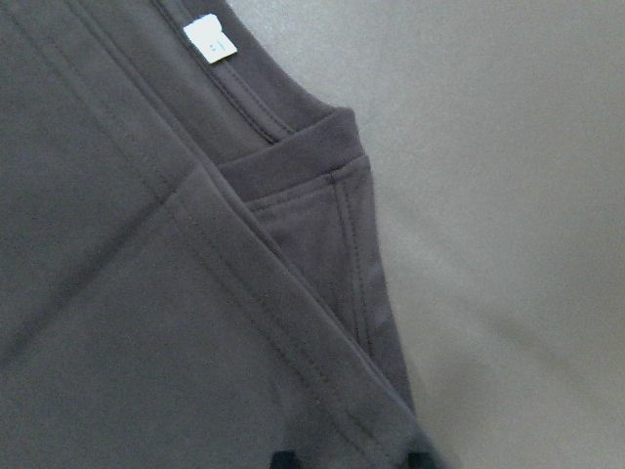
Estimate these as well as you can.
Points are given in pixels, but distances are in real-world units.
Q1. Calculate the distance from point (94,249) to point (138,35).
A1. around 8.4 centimeters

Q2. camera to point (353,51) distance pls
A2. around 17.1 centimeters

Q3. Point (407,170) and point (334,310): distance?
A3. around 5.7 centimeters

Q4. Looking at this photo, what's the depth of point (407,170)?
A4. around 16.5 centimeters

